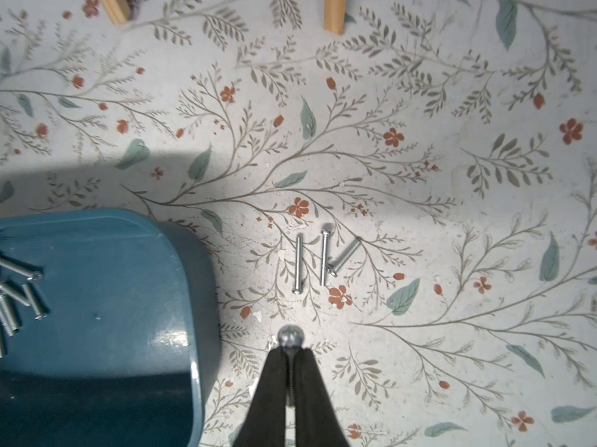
Give the depth of the box @ x=120, y=252 relative to the camera.
Roughly 0.218 metres.
Give the depth of point x=544, y=127 relative to the camera.
Roughly 0.194 metres.
Give the depth of point x=81, y=95 relative to the camera.
Roughly 0.218 metres.
Give the depth of point x=222, y=31 relative to the camera.
Roughly 0.208 metres.
